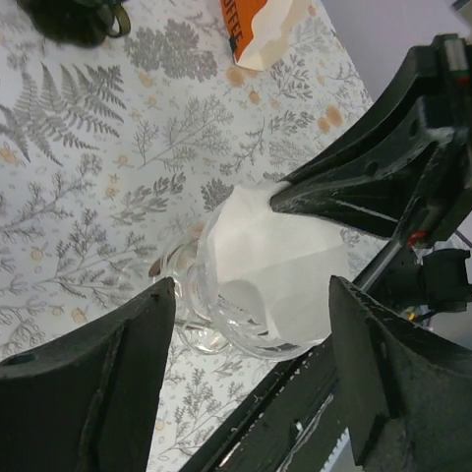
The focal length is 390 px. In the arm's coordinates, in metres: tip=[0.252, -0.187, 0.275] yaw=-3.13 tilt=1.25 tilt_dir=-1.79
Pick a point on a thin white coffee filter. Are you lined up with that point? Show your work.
Thin white coffee filter: at (276, 260)
Going straight down, the gripper lands at: (91, 330)
Error right in the image: about 0.055 m
Error up in the image: about 0.030 m
Image right, in the arm's axes = (cos(yaw), sin(yaw)) = (cos(-3.13), sin(-3.13)) = (-1.000, -0.012)
Image up, in the arm's axes = (-sin(yaw), cos(yaw)) = (0.012, -1.000)
Move = error right * image right + error up * image up = 0.055 * (-1.000, -0.012) + 0.030 * (0.012, -1.000) = (-0.055, -0.031) m
New position = tip + move = (0.252, -0.187) + (-0.055, -0.031) = (0.197, -0.218) m
Length of the move = sqrt((-0.055)^2 + (-0.031)^2) = 0.063 m
Lined up (within 0.02 m)? 0.063 >= 0.02, so no
